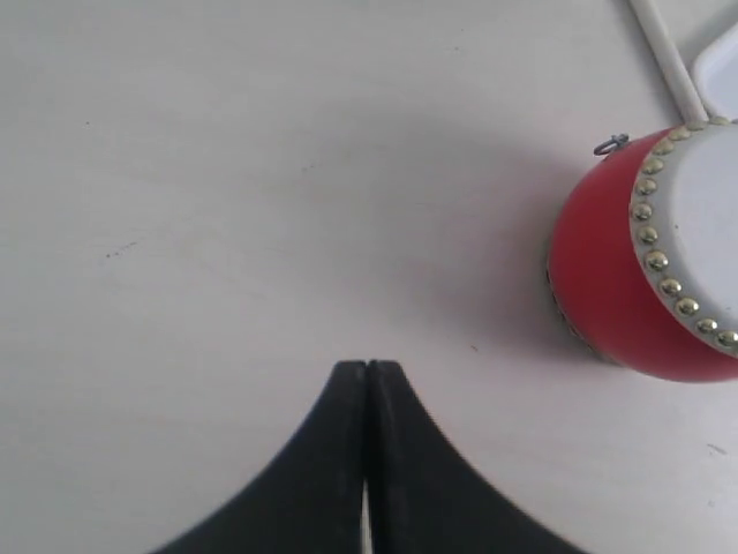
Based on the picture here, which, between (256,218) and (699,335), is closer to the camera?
(699,335)

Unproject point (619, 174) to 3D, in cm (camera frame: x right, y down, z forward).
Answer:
(13.1, -3.9, 29.5)

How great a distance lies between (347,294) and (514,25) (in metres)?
0.23

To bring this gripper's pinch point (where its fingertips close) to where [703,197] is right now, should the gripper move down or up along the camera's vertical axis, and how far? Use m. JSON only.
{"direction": "up", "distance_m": 0.057}

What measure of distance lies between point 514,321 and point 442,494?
0.29 m

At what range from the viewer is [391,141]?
36.9 cm

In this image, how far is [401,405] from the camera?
0.10m

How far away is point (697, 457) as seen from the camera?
1.145 feet

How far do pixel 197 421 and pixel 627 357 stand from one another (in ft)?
0.77

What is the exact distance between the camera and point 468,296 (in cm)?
35.0

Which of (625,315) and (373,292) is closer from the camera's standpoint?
(625,315)

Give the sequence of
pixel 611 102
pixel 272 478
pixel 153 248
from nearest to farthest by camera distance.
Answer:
pixel 272 478, pixel 153 248, pixel 611 102

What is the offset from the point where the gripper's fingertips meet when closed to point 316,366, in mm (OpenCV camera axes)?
(-30, 34, 203)

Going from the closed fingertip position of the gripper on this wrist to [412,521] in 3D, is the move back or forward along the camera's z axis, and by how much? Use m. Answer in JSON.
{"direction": "back", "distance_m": 0.056}

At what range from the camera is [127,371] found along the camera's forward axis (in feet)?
1.00

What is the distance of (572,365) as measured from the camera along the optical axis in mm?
351

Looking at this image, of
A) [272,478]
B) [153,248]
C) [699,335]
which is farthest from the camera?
[153,248]

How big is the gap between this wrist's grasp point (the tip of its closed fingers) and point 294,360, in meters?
0.21

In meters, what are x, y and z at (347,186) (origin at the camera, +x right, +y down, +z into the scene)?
(-0.012, -0.041, 0.355)

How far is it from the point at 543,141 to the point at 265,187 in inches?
7.52

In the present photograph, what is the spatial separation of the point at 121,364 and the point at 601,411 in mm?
278

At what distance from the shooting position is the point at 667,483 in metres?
0.34

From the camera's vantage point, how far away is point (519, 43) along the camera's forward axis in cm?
40.7

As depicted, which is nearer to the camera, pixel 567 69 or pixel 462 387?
pixel 462 387

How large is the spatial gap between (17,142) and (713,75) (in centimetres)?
47.4

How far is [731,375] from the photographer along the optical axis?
0.938ft

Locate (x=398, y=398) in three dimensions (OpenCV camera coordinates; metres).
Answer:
(0.005, 0.025, 0.098)
